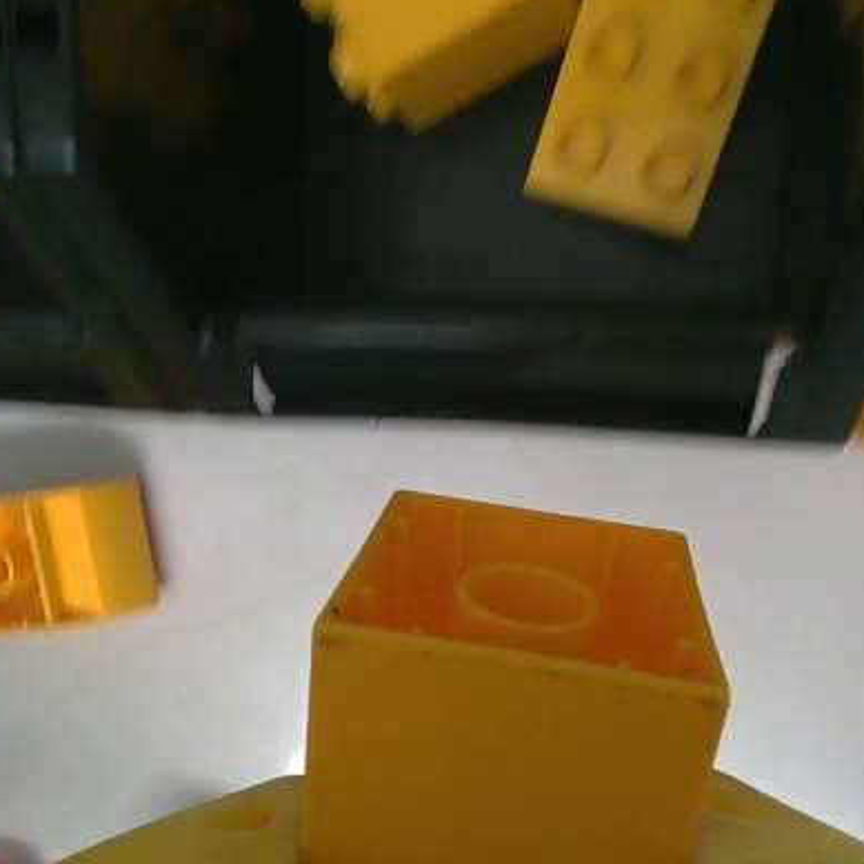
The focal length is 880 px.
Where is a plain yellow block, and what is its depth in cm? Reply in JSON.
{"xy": [518, 709], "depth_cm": 6.9}
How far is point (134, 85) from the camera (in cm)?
13.0
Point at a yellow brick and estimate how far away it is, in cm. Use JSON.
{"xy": [660, 54], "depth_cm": 15.1}
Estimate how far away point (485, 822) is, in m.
0.073
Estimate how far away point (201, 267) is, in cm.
15.2
